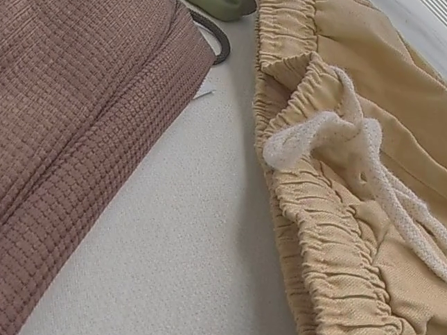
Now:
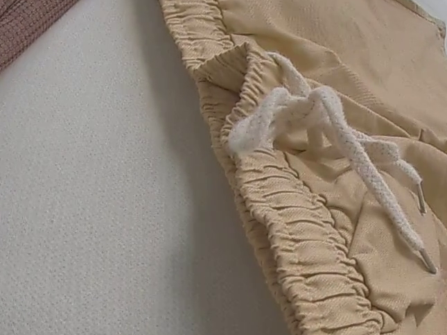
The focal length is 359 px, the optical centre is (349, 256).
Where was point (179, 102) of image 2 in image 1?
out of view
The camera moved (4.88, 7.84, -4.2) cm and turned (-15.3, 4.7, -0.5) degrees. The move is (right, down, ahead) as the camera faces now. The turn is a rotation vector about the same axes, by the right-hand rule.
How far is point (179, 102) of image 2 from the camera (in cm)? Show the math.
In image 1: out of view, so can't triangulate
Depth: about 15.7 cm
